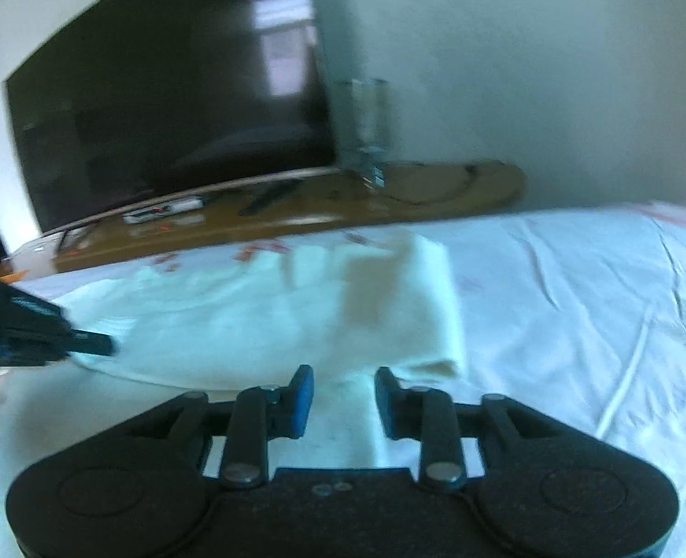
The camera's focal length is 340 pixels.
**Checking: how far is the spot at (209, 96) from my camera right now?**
About 0.708m

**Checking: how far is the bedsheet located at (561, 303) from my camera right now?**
About 0.232m

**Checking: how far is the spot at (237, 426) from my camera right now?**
About 0.073m

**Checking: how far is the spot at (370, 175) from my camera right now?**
About 0.913m

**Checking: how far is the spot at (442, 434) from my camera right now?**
About 0.069m

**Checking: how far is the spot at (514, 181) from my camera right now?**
About 0.790m

